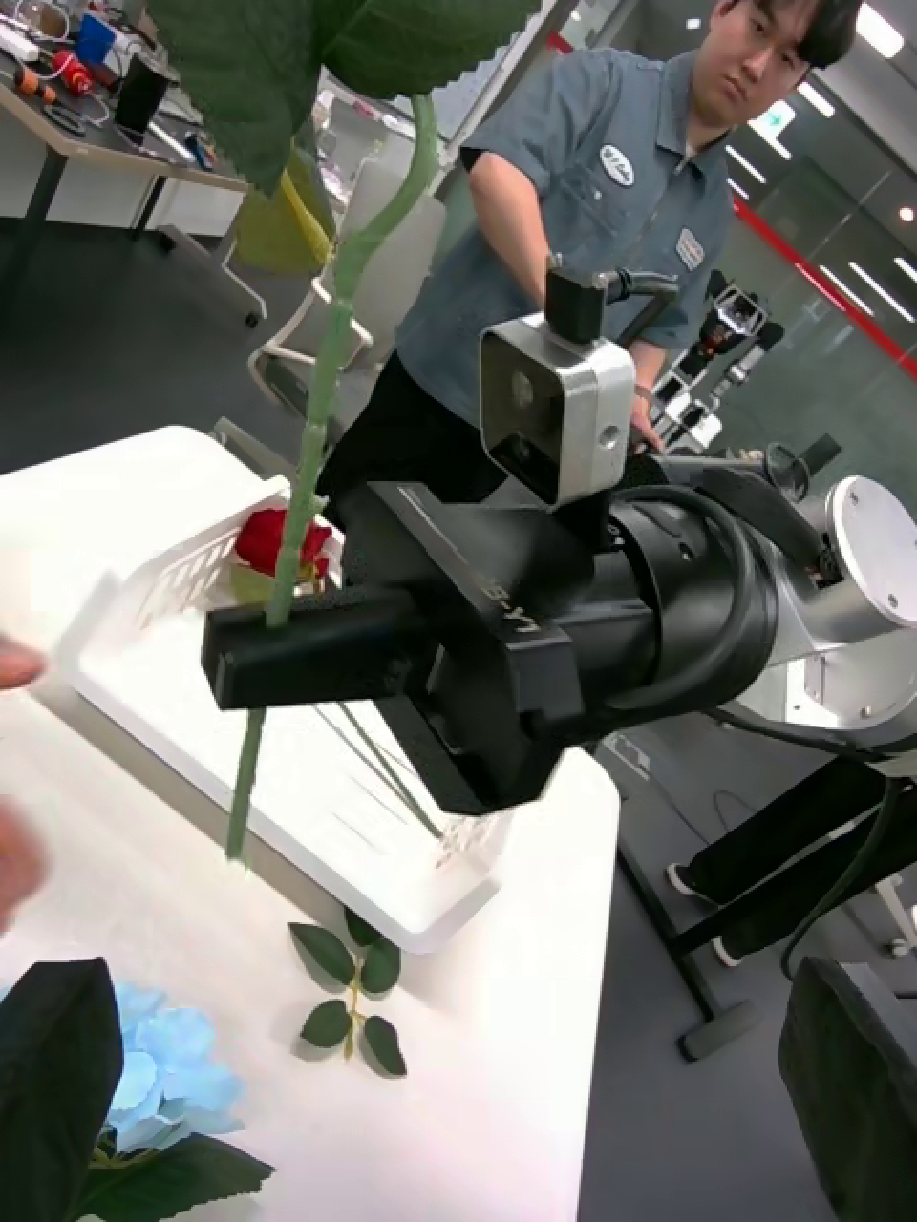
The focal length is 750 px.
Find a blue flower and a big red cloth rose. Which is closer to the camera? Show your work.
Blue flower: pixel (167, 1083), depth ≈ 34.6 cm
Big red cloth rose: pixel (262, 537), depth ≈ 66.9 cm
Compare the depths: 34.6 < 66.9
Closer: blue flower
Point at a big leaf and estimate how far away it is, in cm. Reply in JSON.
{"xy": [190, 1173], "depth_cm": 36.3}
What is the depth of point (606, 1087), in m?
1.562
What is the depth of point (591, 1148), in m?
1.436
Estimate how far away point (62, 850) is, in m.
0.481
